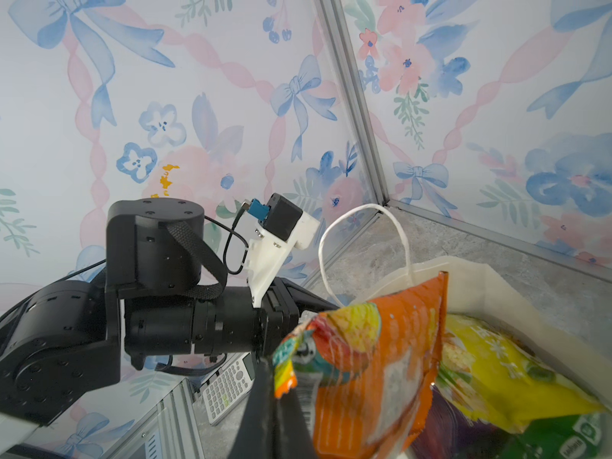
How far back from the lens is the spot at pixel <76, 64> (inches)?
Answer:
13.0
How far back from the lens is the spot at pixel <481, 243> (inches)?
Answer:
23.3
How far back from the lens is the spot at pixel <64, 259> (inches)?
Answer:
15.7
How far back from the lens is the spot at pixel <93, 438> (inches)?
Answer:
21.3
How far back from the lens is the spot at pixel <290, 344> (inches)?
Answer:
3.1
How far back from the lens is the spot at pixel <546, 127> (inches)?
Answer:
17.0
